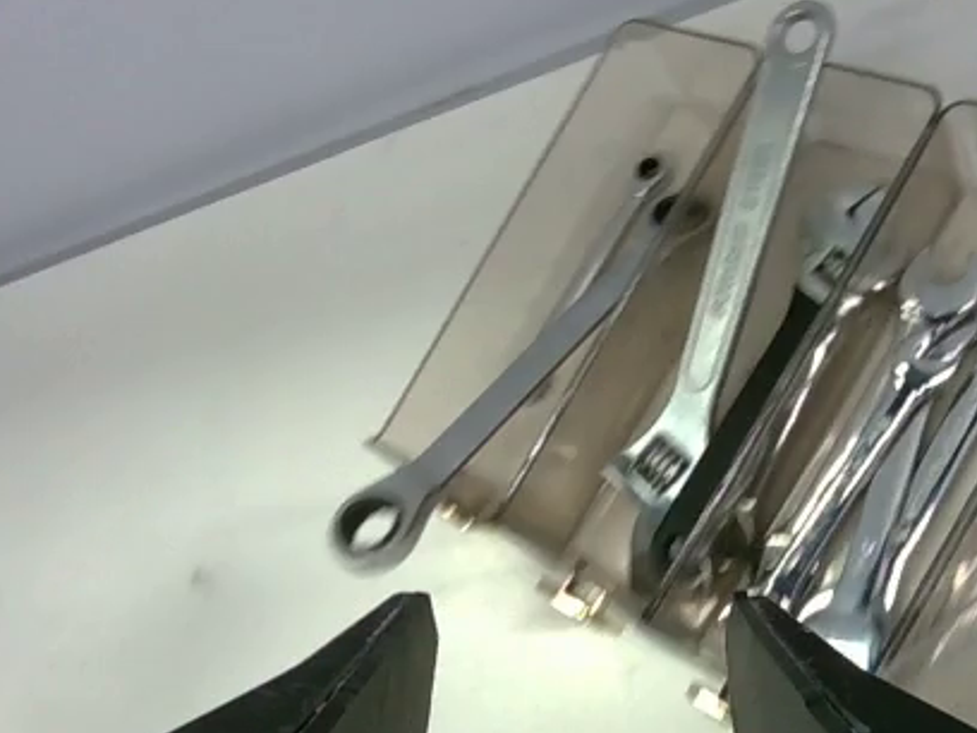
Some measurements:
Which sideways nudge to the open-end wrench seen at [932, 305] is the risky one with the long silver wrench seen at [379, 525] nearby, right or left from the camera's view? left
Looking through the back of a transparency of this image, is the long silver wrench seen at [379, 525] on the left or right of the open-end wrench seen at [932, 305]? right
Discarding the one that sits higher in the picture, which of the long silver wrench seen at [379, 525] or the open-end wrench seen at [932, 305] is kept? the long silver wrench
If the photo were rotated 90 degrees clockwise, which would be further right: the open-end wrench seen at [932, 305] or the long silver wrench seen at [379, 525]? the open-end wrench
